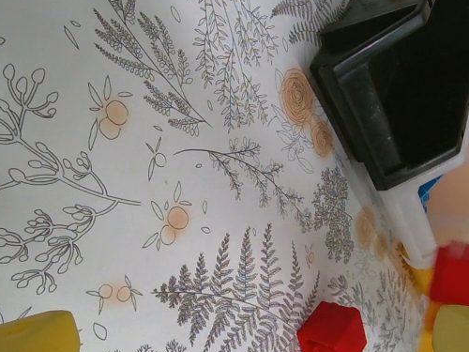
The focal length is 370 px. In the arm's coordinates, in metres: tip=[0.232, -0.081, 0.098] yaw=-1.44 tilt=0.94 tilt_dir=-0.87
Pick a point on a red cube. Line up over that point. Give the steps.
Red cube: pixel (461, 266)
Going straight down, the gripper lands at: (95, 275)
Offset right in the image ~ 0.131 m
Offset up in the image ~ -0.004 m
Image right, in the arm's axes = (cos(yaw), sin(yaw)) = (cos(-1.44), sin(-1.44)) = (0.130, -0.991)
Image up, in the arm's axes = (-sin(yaw), cos(yaw)) = (0.991, 0.130)
Move = offset right * image right + offset up * image up = 0.131 * (0.130, -0.991) + (-0.004) * (0.991, 0.130) = (0.013, -0.130) m
Goal = tip + move = (0.232, -0.081) + (0.013, -0.130) = (0.245, -0.211) m
Length of the move = sqrt(0.013**2 + (-0.130)**2) = 0.131 m
Lined up already (within 0.02 m)? 0.131 >= 0.02, so no
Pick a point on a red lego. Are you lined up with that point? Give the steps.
Red lego: pixel (331, 336)
Going straight down, the gripper lands at: (95, 275)
Offset right in the image ~ 0.150 m
Offset up in the image ~ -0.065 m
Image right, in the arm's axes = (cos(yaw), sin(yaw)) = (cos(-1.44), sin(-1.44)) = (0.130, -0.991)
Image up, in the arm's axes = (-sin(yaw), cos(yaw)) = (0.991, 0.130)
Move = offset right * image right + offset up * image up = 0.150 * (0.130, -0.991) + (-0.065) * (0.991, 0.130) = (-0.045, -0.157) m
Goal = tip + move = (0.232, -0.081) + (-0.045, -0.157) = (0.187, -0.238) m
Length of the move = sqrt((-0.045)**2 + (-0.157)**2) = 0.163 m
Lined up (within 0.02 m)? 0.163 >= 0.02, so no
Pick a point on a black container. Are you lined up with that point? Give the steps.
Black container: pixel (396, 66)
Going straight down, the gripper lands at: (95, 275)
Offset right in the image ~ 0.319 m
Offset up in the image ~ 0.162 m
Image right, in the arm's axes = (cos(yaw), sin(yaw)) = (cos(-1.44), sin(-1.44)) = (0.130, -0.991)
Image up, in the arm's axes = (-sin(yaw), cos(yaw)) = (0.991, 0.130)
Move = offset right * image right + offset up * image up = 0.319 * (0.130, -0.991) + 0.162 * (0.991, 0.130) = (0.202, -0.295) m
Goal = tip + move = (0.232, -0.081) + (0.202, -0.295) = (0.434, -0.376) m
Length of the move = sqrt(0.202**2 + (-0.295)**2) = 0.358 m
Lined up (within 0.02 m)? 0.358 >= 0.02, so no
